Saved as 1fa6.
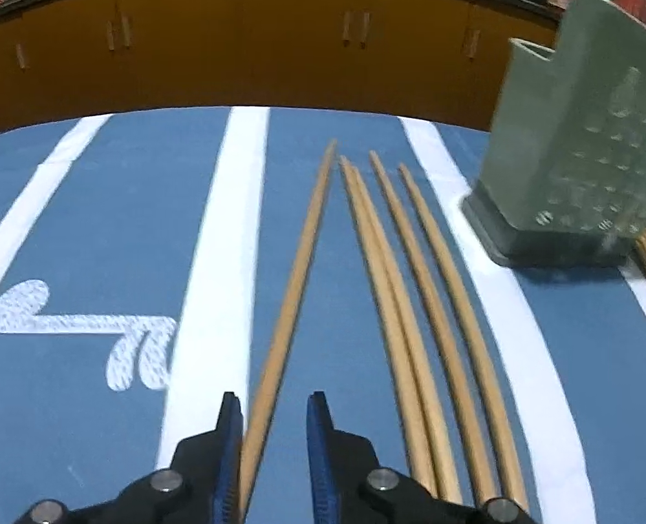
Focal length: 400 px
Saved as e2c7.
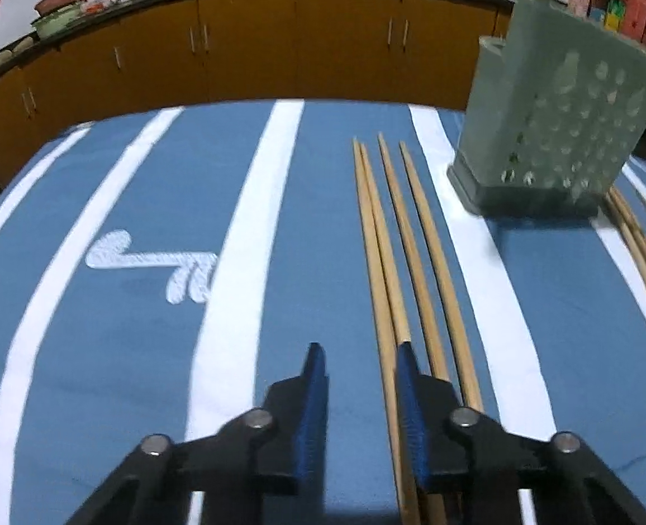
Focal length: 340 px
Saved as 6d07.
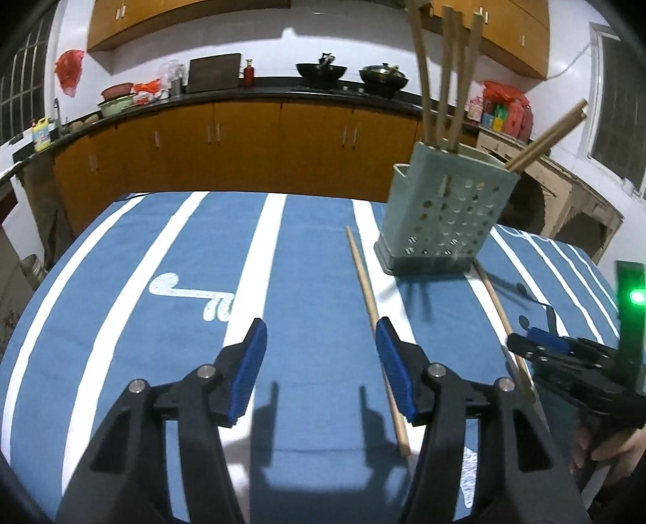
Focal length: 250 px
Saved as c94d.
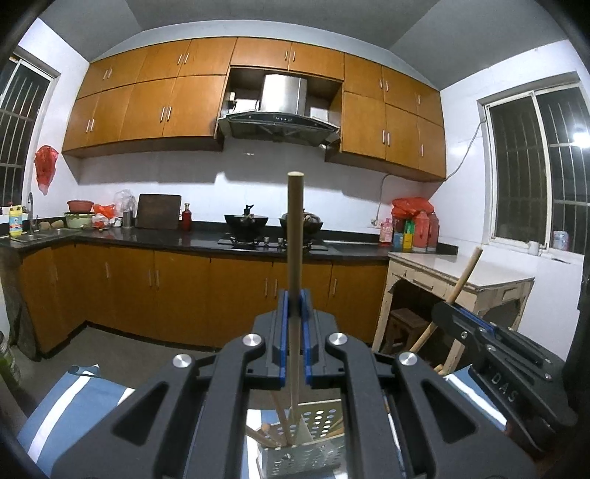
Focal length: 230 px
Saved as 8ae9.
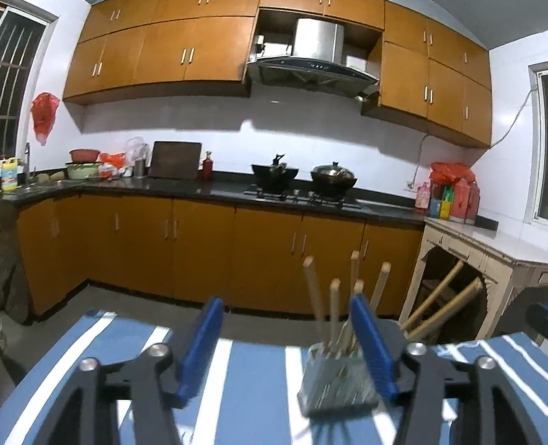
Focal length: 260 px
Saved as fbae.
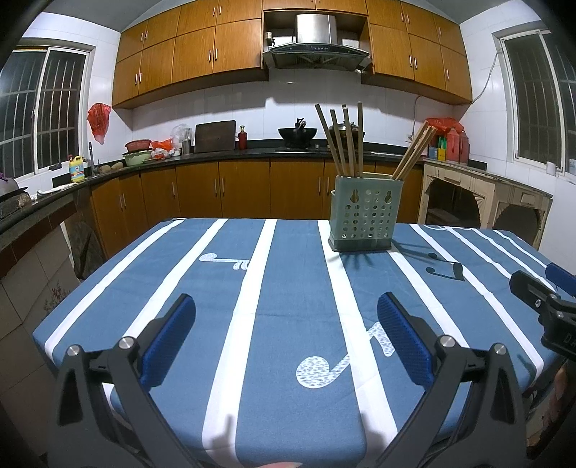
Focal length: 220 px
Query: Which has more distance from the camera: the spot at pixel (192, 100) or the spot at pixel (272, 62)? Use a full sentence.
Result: As for the spot at pixel (272, 62) and the spot at pixel (192, 100), the farther away is the spot at pixel (192, 100).
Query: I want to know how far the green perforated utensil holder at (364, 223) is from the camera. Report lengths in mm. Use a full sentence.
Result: The green perforated utensil holder at (364, 223) is at a depth of 398 mm.
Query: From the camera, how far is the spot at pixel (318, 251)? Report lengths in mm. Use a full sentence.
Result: The depth at the spot at pixel (318, 251) is 417 mm.
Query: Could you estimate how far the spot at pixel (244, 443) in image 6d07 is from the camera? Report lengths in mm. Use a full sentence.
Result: Seen from the camera, the spot at pixel (244, 443) in image 6d07 lies at a depth of 123 mm.
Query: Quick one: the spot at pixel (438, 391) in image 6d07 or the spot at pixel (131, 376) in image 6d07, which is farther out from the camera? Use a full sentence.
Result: Between the spot at pixel (131, 376) in image 6d07 and the spot at pixel (438, 391) in image 6d07, the one lying at greater depth is the spot at pixel (131, 376) in image 6d07.
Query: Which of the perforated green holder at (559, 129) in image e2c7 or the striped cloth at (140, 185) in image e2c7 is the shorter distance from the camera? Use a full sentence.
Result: Between the perforated green holder at (559, 129) in image e2c7 and the striped cloth at (140, 185) in image e2c7, the lens is nearest to the perforated green holder.
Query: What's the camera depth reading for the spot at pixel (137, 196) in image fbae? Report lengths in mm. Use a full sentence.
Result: From the lens, the spot at pixel (137, 196) in image fbae is about 1549 mm away.
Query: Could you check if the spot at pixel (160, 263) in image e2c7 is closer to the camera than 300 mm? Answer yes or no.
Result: Yes.
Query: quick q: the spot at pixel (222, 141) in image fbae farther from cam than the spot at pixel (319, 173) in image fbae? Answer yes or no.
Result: Yes.
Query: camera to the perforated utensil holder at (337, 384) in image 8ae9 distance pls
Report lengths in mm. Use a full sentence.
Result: The perforated utensil holder at (337, 384) in image 8ae9 appears at a camera distance of 273 mm.
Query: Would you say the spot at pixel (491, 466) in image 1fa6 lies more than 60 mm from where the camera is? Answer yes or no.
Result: Yes.
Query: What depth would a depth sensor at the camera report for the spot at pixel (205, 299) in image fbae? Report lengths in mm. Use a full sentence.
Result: In camera coordinates, the spot at pixel (205, 299) in image fbae has a depth of 281 mm.
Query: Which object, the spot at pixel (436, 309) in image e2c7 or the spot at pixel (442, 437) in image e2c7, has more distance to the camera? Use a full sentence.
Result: Measured from the camera, the farther of the spot at pixel (436, 309) in image e2c7 and the spot at pixel (442, 437) in image e2c7 is the spot at pixel (436, 309) in image e2c7.
